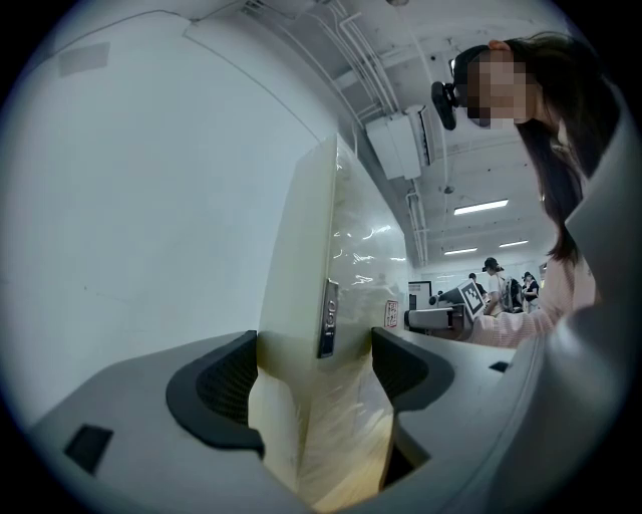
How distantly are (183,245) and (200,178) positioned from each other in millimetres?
208

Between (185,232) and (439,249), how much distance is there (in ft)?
20.497

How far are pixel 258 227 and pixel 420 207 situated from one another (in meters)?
2.731

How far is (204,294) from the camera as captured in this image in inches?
14.07

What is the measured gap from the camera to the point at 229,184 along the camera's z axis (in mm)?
430

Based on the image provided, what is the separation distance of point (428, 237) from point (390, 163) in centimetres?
408.4

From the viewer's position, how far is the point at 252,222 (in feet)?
1.640

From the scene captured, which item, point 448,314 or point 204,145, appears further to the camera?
point 204,145

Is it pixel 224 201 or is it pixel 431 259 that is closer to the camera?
pixel 224 201

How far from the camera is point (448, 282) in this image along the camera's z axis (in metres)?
4.421

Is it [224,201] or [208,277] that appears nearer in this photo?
[208,277]

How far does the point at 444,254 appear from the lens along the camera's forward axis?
4650 mm

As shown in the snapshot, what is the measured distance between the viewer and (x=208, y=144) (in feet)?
1.177

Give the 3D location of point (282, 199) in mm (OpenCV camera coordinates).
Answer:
(-163, -246, 615)

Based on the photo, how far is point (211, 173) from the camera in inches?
14.94

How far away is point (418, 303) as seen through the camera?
88.9 centimetres

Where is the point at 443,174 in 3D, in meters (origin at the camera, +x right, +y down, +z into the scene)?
(2.513, -1.682, 2.351)

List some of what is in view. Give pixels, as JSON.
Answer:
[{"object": "folder", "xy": [301, 272]}, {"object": "metal label holder", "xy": [328, 320]}]
